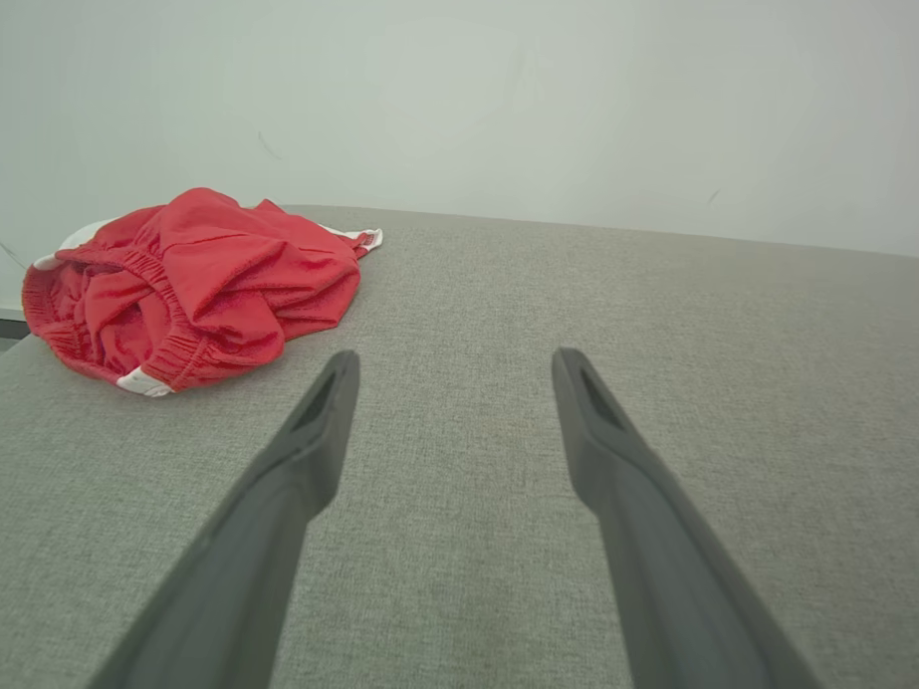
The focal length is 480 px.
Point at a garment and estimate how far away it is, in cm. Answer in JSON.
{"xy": [172, 297], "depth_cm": 26.5}
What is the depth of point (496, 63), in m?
0.541
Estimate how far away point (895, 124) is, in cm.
53.9
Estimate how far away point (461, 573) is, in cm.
18.0
